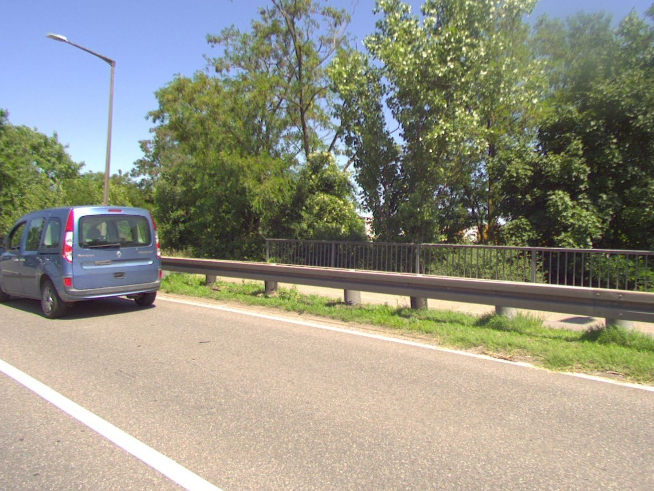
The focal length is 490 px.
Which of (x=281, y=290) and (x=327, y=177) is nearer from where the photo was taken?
(x=281, y=290)

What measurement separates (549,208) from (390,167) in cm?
512

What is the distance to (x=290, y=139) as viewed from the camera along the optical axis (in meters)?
16.9

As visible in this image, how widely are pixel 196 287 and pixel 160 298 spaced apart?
215 centimetres

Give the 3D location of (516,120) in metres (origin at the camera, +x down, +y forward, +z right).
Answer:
(-4.08, 15.94, 6.37)

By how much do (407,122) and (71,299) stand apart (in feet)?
22.2

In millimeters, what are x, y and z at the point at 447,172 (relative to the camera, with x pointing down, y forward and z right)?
(-1538, 10413, 2627)

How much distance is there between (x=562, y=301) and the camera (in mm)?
5516

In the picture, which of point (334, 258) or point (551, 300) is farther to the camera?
point (334, 258)

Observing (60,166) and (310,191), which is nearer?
(310,191)

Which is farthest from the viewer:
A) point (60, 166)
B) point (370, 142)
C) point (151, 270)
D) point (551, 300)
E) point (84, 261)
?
point (60, 166)

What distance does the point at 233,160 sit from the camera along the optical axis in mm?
12635

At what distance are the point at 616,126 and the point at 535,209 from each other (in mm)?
2700

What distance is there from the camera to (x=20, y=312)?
870cm

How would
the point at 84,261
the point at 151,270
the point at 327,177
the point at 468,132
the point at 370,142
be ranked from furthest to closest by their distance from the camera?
the point at 327,177, the point at 370,142, the point at 468,132, the point at 151,270, the point at 84,261

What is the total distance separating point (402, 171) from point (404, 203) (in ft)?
2.50

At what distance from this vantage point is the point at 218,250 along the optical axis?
1738 centimetres

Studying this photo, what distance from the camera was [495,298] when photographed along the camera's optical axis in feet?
19.9

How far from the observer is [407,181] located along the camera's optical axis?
37.3ft

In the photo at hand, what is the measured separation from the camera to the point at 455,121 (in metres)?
9.70

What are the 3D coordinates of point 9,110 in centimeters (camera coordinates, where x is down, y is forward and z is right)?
(-613, 2330, -1480)

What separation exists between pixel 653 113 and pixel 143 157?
3191 cm

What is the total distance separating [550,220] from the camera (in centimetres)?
1169
